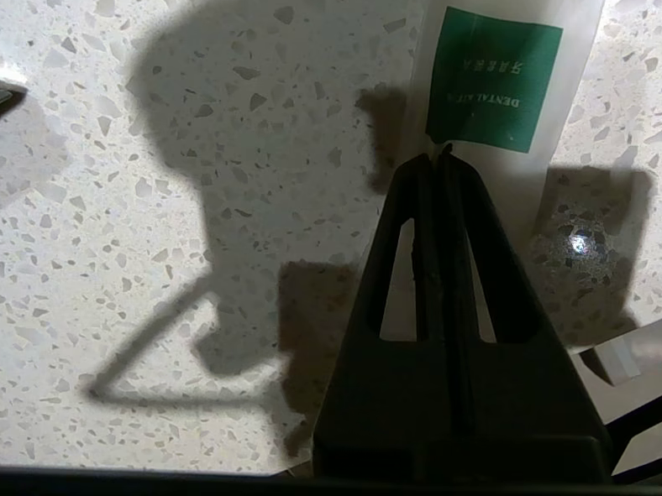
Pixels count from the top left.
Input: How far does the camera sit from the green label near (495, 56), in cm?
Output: 11.8 centimeters
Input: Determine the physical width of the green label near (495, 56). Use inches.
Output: 1.0 inches
